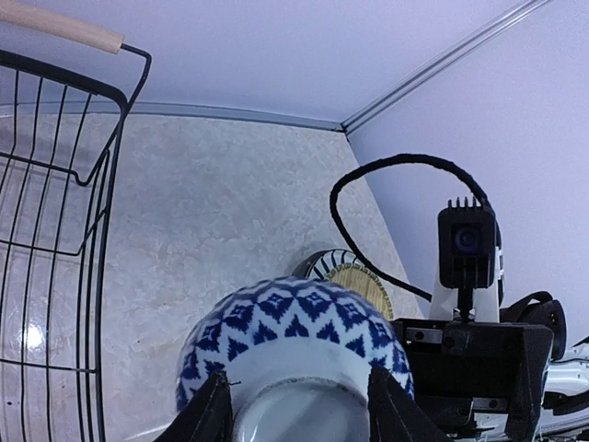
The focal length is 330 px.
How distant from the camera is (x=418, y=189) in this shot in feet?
2.601

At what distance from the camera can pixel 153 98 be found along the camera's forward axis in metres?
0.452

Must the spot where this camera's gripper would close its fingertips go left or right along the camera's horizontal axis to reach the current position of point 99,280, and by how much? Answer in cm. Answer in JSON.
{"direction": "left", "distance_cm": 13.3}

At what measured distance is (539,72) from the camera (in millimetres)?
536

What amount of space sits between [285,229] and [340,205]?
0.606ft

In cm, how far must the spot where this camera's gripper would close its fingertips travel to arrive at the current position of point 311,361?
1.2

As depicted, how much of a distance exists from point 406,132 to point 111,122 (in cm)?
68.4

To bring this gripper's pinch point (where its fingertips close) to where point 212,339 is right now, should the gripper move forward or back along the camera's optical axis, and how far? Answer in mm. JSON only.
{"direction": "forward", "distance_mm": 18}

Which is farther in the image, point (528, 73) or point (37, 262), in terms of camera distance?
point (528, 73)

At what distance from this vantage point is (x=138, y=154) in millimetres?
408

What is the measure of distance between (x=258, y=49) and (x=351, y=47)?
0.616ft

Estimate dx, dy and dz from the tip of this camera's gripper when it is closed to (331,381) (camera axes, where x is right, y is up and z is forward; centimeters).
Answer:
(1.1, -0.2, 0.4)

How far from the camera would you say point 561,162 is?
0.540 m

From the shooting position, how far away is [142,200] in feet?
1.275

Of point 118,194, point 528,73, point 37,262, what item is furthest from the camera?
point 528,73

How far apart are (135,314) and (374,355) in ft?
1.004

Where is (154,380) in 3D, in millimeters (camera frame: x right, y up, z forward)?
(-157, -177, 309)

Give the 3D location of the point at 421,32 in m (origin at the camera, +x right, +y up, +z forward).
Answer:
(0.253, 0.381, 0.546)

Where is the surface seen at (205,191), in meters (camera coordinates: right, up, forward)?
(-0.132, 0.045, 0.464)

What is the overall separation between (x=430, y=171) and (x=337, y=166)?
0.245 meters

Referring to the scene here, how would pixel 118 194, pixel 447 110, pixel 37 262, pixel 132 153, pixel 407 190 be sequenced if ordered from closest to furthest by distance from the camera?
pixel 37 262, pixel 118 194, pixel 132 153, pixel 447 110, pixel 407 190

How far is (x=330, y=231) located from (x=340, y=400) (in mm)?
533

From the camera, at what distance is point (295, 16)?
0.405 metres

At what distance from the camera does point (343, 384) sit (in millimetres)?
98

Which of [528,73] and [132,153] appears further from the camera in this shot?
[528,73]

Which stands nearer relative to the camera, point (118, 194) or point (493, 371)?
point (493, 371)

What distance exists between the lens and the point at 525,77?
22.19 inches
